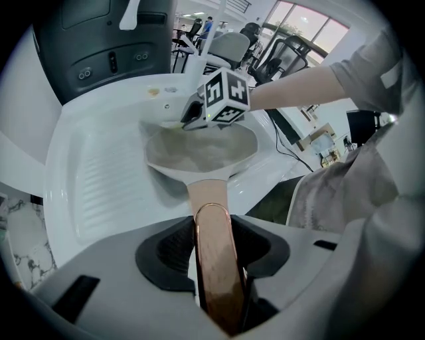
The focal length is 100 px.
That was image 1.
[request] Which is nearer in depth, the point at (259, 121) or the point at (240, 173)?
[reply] the point at (240, 173)
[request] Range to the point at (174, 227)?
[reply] 7.8 centimetres
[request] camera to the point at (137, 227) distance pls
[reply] 13.6 centimetres
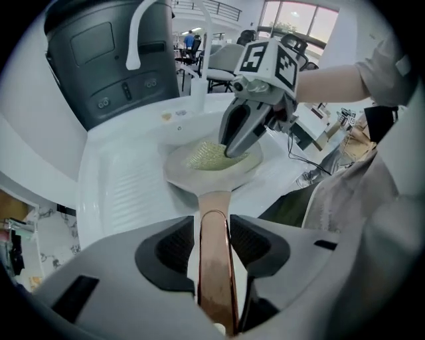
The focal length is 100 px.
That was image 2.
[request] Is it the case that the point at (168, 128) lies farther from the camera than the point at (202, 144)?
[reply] yes
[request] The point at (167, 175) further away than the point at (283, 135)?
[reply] no
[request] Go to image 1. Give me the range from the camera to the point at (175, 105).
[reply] 28.7 centimetres
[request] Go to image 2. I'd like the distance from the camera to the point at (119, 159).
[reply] 26.6 centimetres
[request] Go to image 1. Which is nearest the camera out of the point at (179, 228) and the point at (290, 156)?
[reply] the point at (179, 228)
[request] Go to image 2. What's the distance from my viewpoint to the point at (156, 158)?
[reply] 28.9 centimetres
